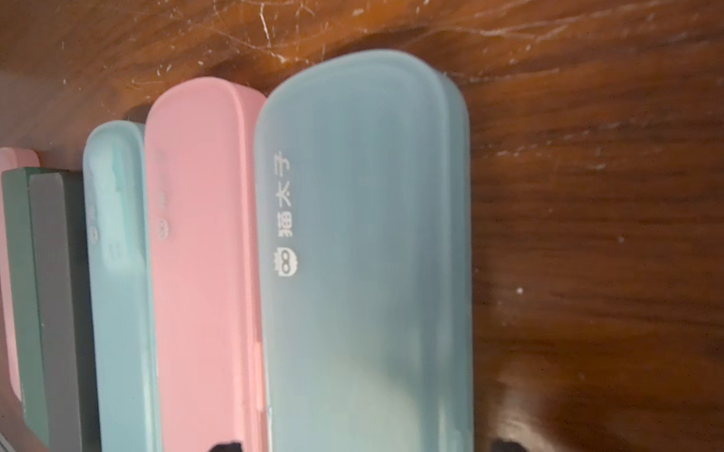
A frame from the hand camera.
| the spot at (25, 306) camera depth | 29.9 centimetres |
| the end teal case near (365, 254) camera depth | 11.7 centimetres |
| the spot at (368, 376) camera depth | 11.7 centimetres |
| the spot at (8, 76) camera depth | 38.0 centimetres |
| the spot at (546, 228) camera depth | 10.4 centimetres |
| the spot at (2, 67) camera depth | 39.2 centimetres |
